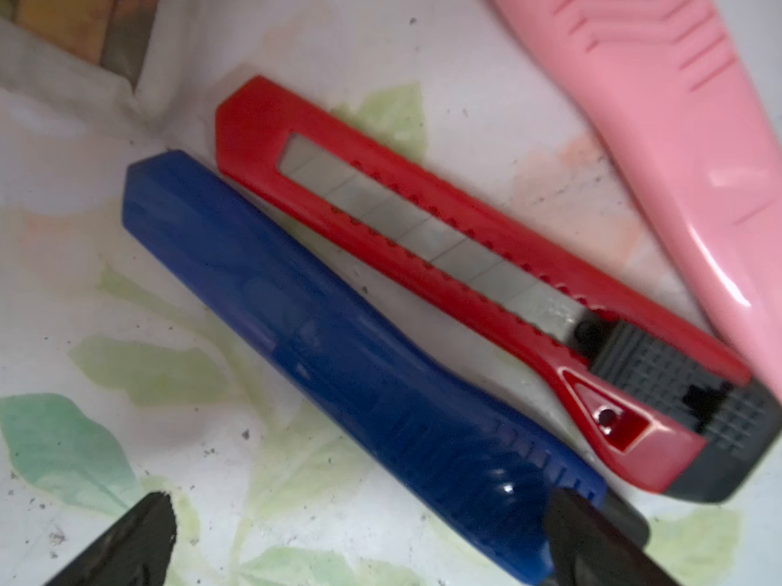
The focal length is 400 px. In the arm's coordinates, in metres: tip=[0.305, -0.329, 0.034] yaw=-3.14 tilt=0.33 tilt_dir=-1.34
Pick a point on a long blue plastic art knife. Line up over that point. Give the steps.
Long blue plastic art knife: pixel (479, 461)
Going straight down, the gripper lands at: (369, 468)
Error right in the picture ≈ 0.028 m
Error up in the picture ≈ 0.012 m
Picture right, in the arm's axes = (cos(yaw), sin(yaw)) = (cos(-3.14), sin(-3.14)) = (-1.000, -0.002)
Picture up, in the arm's axes = (-sin(yaw), cos(yaw)) = (0.002, -1.000)
Move = error right * picture right + error up * picture up = 0.028 * (-1.000, -0.002) + 0.012 * (0.002, -1.000) = (-0.028, -0.012) m
Target = tip + move = (0.305, -0.329) + (-0.028, -0.012) = (0.277, -0.341) m
Distance to move = sqrt((-0.028)^2 + (-0.012)^2) = 0.030 m
Lined up already (within 0.02 m)? 0.030 >= 0.02, so no
